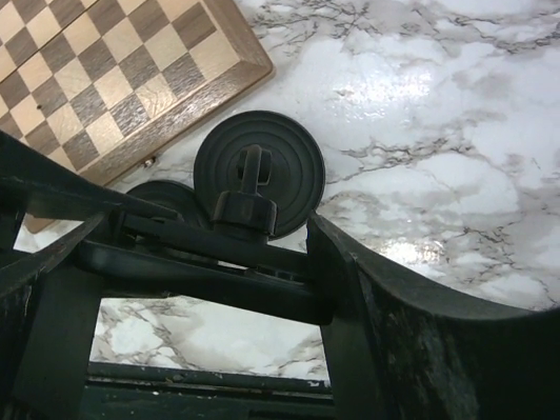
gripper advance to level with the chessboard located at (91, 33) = 25.9 cm
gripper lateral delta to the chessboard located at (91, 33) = Left by 11.6 cm
